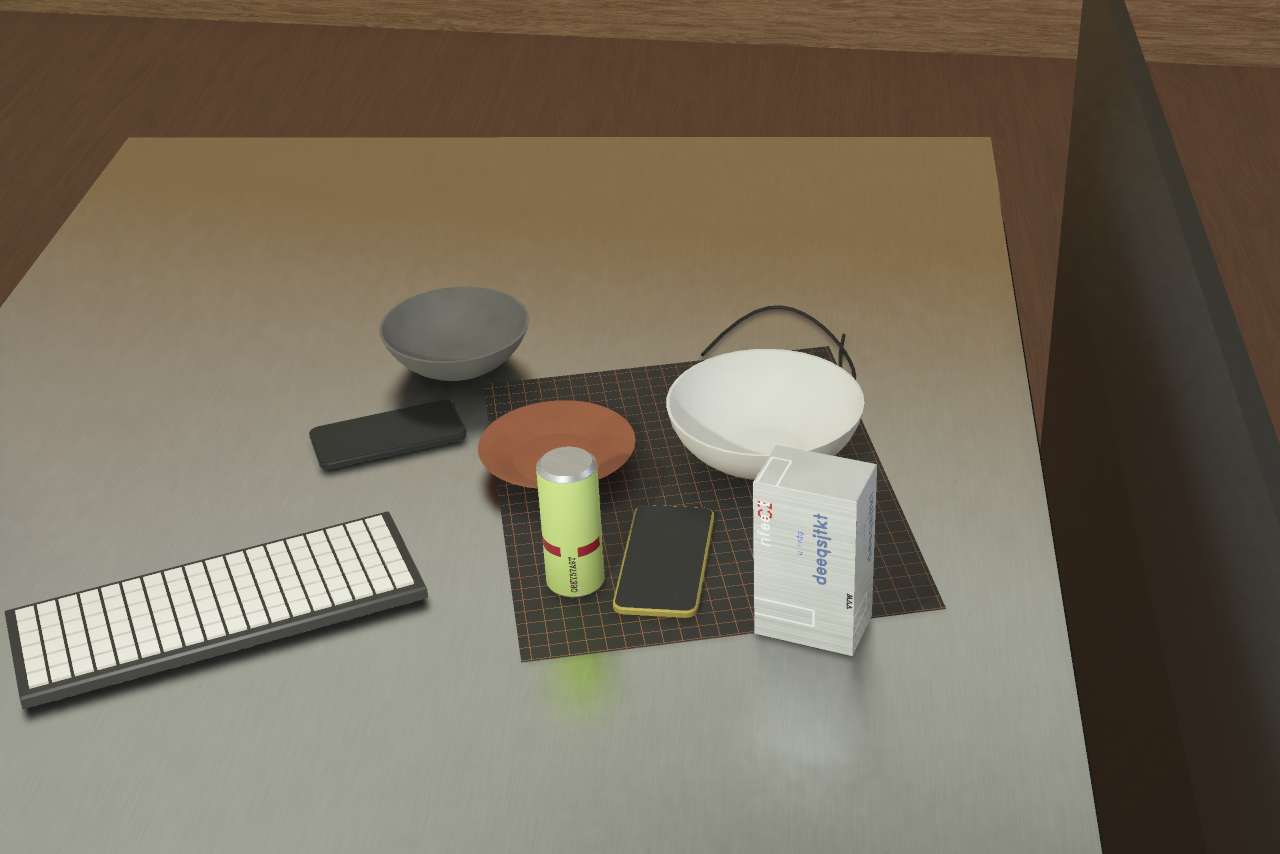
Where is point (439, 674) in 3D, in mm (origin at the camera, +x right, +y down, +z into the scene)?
(-172, 212, 1579)

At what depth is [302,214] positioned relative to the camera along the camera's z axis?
91.33 inches

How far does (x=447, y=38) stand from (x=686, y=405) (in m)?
3.106

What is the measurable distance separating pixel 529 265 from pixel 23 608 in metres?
0.765

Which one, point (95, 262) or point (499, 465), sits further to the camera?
point (95, 262)

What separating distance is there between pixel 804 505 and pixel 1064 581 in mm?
1008

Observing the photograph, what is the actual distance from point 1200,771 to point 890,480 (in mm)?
410

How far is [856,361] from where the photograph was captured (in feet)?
6.473

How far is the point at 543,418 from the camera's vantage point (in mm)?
1880

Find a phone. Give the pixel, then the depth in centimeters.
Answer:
[664,561], 168.2 centimeters

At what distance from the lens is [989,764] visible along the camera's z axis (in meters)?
1.462

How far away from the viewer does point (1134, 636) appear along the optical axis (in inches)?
73.66

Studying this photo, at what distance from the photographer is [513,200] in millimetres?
2327

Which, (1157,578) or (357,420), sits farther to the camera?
(357,420)

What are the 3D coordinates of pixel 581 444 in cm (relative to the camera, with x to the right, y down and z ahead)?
(-5.9, 1.8, 185.4)

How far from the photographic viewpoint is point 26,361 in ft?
6.714

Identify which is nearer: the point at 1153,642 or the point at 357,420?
the point at 1153,642

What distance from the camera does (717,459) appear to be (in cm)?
174.4
